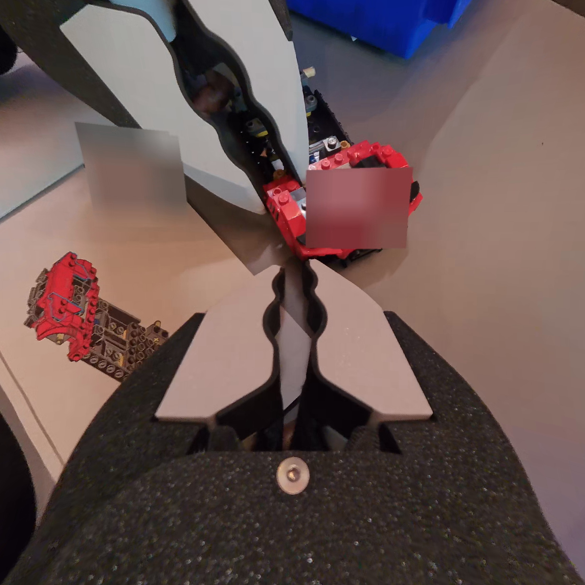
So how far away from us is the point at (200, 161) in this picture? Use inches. 4.6 inches.
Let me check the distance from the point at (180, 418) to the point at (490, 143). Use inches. 8.3 inches.
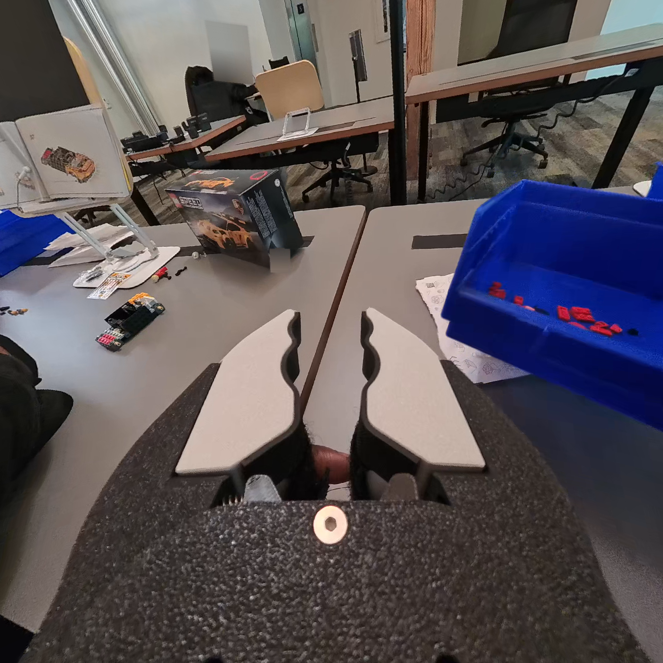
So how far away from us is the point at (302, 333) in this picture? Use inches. 15.8 inches.
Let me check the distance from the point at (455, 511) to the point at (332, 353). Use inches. 12.8 inches.
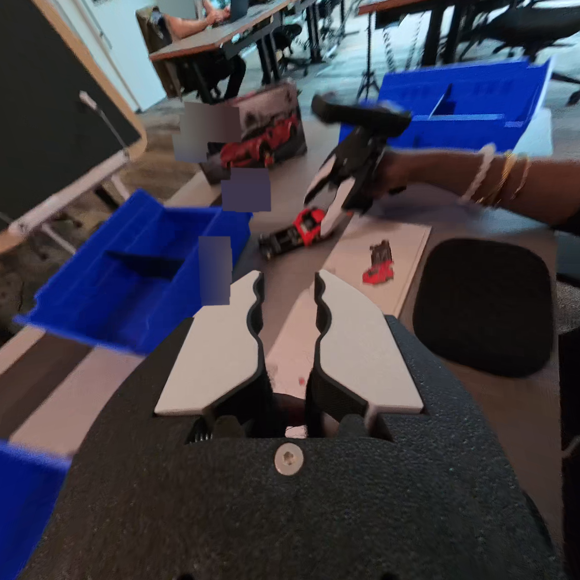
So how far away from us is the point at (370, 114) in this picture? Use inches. 11.5 inches.
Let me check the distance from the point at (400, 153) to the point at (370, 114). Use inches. 3.0 inches.
